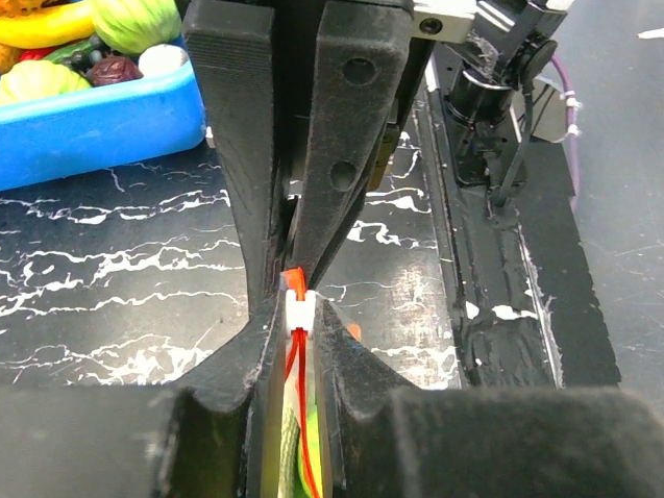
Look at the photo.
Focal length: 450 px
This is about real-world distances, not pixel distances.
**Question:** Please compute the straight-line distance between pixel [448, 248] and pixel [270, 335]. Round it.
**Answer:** 35 cm

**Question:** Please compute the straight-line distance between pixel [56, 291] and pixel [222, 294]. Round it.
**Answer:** 16 cm

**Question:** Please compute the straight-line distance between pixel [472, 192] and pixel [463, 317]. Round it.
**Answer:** 13 cm

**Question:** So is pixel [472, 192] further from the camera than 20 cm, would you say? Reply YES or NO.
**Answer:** YES

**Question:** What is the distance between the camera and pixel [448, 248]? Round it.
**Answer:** 44 cm

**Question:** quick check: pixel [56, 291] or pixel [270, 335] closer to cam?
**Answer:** pixel [270, 335]

